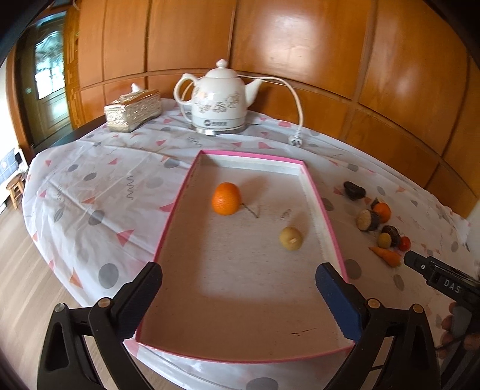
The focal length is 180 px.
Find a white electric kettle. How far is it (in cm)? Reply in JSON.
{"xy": [217, 99], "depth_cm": 37.6}
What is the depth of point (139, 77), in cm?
55.2
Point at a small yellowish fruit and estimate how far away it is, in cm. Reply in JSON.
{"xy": [290, 238], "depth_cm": 20.1}
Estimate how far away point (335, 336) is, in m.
0.135
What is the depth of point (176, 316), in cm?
14.4
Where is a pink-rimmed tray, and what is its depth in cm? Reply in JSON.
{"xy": [250, 270], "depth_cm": 18.9}
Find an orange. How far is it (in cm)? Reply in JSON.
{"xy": [226, 199], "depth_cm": 21.3}
